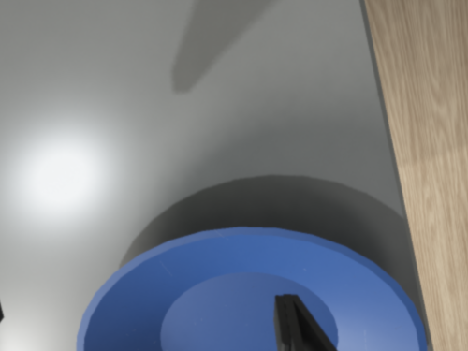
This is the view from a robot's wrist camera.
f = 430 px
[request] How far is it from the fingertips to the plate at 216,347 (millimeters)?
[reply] 108mm
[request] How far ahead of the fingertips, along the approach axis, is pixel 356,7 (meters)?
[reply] 0.07m
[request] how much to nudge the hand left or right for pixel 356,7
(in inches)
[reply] right 2in
